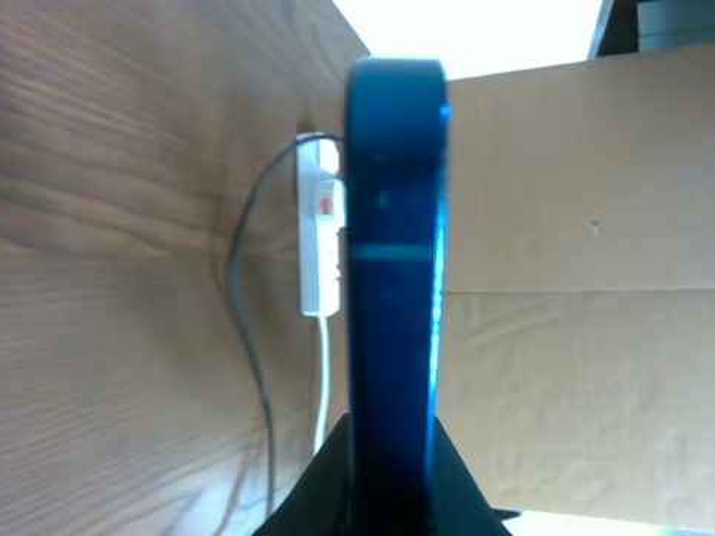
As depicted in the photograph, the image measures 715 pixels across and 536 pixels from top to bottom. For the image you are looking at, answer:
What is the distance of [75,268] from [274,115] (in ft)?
0.91

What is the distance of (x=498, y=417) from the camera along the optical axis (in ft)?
2.92

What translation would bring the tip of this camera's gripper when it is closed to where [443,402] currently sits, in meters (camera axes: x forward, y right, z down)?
(0.832, 0.161, 0.227)

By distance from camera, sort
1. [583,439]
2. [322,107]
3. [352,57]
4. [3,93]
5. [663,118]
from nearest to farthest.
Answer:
1. [3,93]
2. [322,107]
3. [352,57]
4. [663,118]
5. [583,439]

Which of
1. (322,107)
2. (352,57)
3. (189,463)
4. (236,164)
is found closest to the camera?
(189,463)

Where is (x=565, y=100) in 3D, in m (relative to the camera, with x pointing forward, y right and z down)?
(0.838, 0.373, -0.301)

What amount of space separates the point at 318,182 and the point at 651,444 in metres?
0.73

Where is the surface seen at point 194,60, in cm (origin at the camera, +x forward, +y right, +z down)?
(38.4, -12.5, -16.1)

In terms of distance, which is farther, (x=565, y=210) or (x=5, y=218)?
(x=565, y=210)

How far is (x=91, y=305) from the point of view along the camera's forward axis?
0.29m

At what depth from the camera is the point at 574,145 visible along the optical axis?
2.739 feet

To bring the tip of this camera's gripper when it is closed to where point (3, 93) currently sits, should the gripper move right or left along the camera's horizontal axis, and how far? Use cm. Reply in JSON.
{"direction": "left", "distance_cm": 17.9}

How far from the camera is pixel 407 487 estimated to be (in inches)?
2.58

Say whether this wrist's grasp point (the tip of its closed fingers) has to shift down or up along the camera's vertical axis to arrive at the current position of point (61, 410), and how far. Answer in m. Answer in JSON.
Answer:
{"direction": "down", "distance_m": 0.044}

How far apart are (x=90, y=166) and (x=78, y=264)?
0.191 feet

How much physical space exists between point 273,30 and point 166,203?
0.25 m

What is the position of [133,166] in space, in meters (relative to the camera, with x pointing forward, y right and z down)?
(0.326, -0.145, -0.066)

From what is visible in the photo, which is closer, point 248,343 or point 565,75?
point 248,343

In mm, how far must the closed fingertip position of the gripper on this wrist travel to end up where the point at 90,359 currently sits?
256

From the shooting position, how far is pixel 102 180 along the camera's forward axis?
302 mm

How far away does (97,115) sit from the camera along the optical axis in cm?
30.0

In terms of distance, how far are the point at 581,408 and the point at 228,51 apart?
0.79 m

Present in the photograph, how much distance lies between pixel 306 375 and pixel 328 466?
0.50m

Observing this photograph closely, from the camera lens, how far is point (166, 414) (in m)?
0.35

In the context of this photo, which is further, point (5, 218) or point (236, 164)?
point (236, 164)

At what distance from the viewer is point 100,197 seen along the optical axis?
301 millimetres

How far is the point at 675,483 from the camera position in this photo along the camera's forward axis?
78.1cm
